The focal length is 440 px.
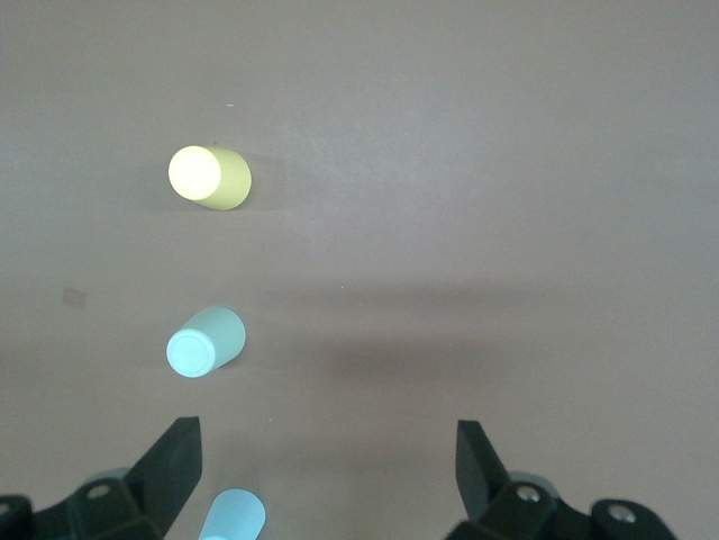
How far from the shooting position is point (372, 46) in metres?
0.513

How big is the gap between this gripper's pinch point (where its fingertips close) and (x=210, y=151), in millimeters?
378

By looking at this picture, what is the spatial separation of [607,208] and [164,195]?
21.55 inches

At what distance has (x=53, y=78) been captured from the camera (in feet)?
1.747

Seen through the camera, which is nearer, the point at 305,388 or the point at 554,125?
the point at 554,125

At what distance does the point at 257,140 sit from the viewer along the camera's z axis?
53.2 cm

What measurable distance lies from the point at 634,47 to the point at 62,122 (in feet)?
2.287

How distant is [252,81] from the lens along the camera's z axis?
1.718 feet

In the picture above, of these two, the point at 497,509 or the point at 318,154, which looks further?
the point at 318,154

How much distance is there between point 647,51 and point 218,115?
1.685 ft

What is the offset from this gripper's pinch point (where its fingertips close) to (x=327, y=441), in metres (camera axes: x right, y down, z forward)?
(-0.035, 0.165, 0.412)

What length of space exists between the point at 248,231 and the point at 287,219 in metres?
0.051

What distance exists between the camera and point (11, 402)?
0.587m

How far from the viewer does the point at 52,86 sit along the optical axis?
1.750ft

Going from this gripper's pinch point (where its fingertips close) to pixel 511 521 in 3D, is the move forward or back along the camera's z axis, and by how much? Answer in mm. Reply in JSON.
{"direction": "back", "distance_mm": 68}

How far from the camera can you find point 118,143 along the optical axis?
0.539 metres

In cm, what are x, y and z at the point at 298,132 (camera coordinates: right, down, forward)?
(-7.8, -17.0, 52.9)

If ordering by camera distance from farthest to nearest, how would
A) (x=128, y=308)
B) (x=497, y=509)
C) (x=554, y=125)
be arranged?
(x=128, y=308), (x=554, y=125), (x=497, y=509)

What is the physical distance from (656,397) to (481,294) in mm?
263

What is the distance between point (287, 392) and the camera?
1.869ft

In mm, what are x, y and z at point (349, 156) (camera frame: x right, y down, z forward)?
(-15, -140, 530)

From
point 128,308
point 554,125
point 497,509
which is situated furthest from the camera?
point 128,308

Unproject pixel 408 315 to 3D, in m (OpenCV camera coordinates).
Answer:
(0.058, 0.055, 0.551)

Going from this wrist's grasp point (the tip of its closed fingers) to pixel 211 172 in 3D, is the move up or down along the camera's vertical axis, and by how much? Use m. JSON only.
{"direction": "up", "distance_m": 0.163}

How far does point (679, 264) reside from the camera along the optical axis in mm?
529
